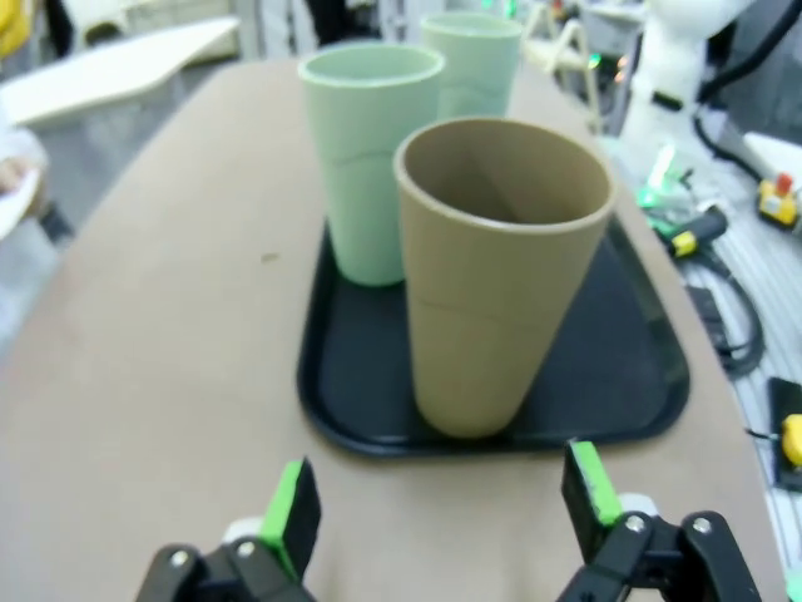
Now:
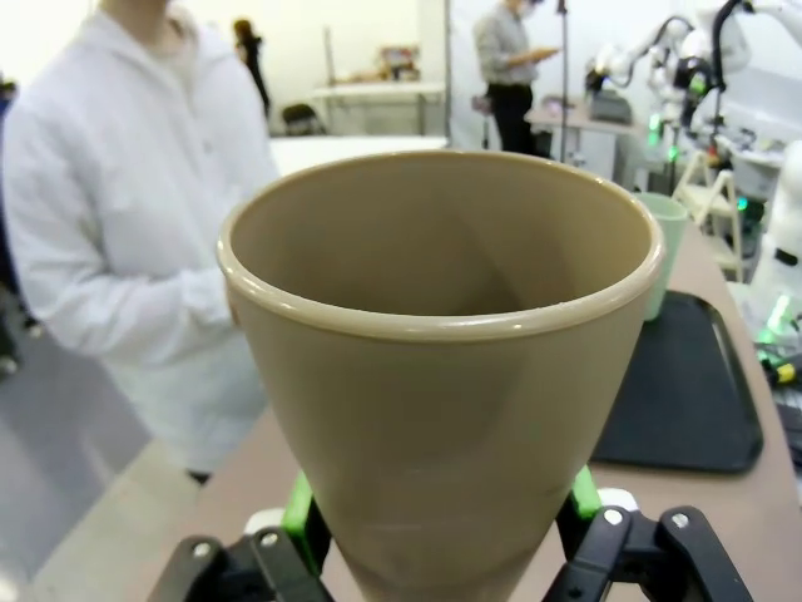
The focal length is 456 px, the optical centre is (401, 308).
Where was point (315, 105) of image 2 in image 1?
[118, 20]
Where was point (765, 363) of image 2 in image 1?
[656, 232]
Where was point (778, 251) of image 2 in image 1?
[655, 95]
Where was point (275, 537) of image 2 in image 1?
on the gripper
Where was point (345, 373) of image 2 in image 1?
on the gripper
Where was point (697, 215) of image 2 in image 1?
[543, 68]
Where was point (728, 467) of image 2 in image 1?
[643, 434]
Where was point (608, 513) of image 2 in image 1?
on the gripper
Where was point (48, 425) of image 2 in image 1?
out of view
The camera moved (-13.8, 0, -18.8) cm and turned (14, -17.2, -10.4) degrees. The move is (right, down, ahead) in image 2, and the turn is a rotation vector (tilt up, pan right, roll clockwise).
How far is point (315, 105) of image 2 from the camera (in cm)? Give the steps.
Match in image 1: (118, 20)
Lens distortion: too large to triangulate
Depth ~ 377.9 cm
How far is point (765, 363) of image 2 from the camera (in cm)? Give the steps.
Match in image 1: (656, 232)
Lens distortion: too large to triangulate
Depth ~ 62.4 cm
